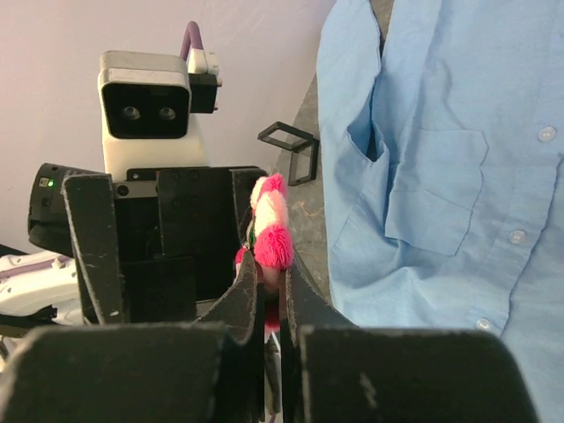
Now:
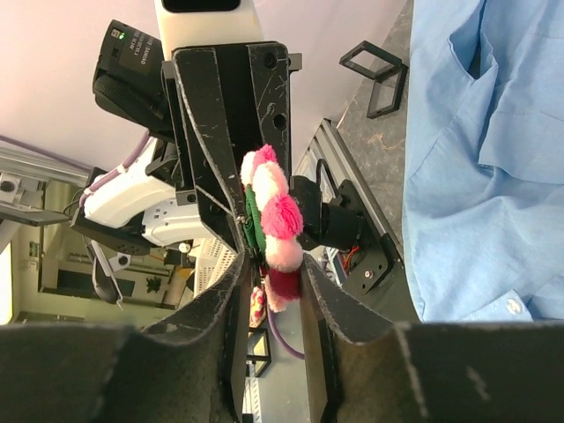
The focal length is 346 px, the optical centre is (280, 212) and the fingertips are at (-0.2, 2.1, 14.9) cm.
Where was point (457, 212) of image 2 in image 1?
[373, 282]
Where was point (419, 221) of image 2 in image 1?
[342, 291]
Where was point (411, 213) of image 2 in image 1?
[335, 283]
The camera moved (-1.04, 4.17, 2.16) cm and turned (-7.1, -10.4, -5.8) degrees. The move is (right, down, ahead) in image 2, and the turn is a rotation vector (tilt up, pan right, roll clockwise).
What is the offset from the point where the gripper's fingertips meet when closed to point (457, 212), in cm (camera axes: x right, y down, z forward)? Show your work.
Match in image 1: (373, 282)
Lens distortion: small
With the camera's turn undone = (373, 282) rotated by (7.1, 10.4, 5.8) degrees = (436, 254)
Disparity in y = 254 - 212 = 42 px
Pixels from centre = 254 - 212 = 42 px
Depth = (focal length * move down - pixels from centre * move ahead) / disparity = (346 * 4.17 - 42 * 2.16) / 42 = (1442.82 - 90.72) / 42 = 1352.1 / 42 = 32.2 cm
Right of the camera ≈ 16.7 cm
Down from the camera ≈ 0.0 cm
From the fingertips = (right, down, depth) - fingertips = (16.7, 0.0, 32.2) - (-0.2, 2.1, 14.9) = (16.9, -2.1, 17.3) cm
Between the fingers? no
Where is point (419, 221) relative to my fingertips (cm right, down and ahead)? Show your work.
Match in image 1: (342, 291)
Lens distortion: small
With the camera's turn undone = (342, 291) rotated by (7.1, 10.4, 5.8) degrees = (401, 259)
Disparity in y = 259 - 221 = 38 px
Pixels from centre = 259 - 212 = 47 px
Depth = (focal length * move down - pixels from centre * move ahead) / disparity = (346 * 4.17 - 47 * 2.16) / 38 = (1442.82 - 101.52) / 38 = 1341.3 / 38 = 35.3 cm
Right of the camera = (x - centre x) * depth / focal length = (419 - 280) * 35.3 / 346 = 14.2 cm
Down from the camera = (y - centre y) * depth / focal length = (221 - 212) * 35.3 / 346 = 0.9 cm
From the fingertips = (right, down, depth) - fingertips = (14.2, 0.9, 35.3) - (-0.2, 2.1, 14.9) = (14.4, -1.2, 20.4) cm
Between the fingers? no
